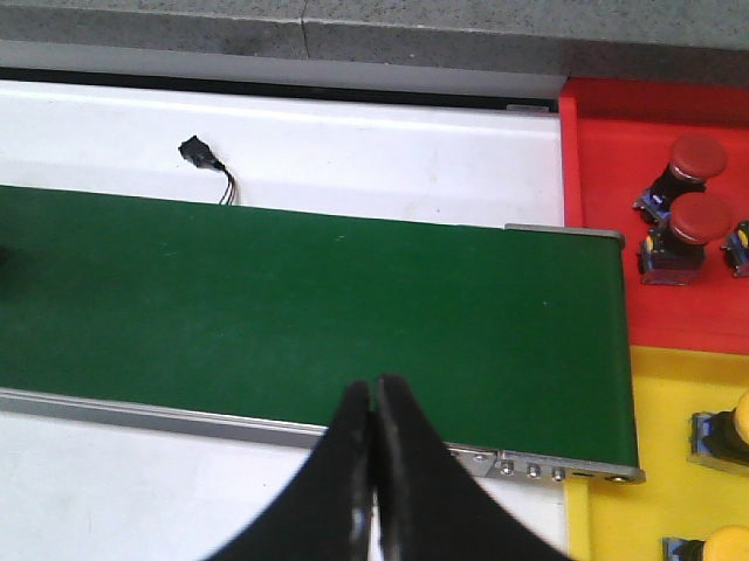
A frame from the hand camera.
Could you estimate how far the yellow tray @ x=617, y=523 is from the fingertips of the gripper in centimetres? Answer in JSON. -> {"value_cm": 30.8}
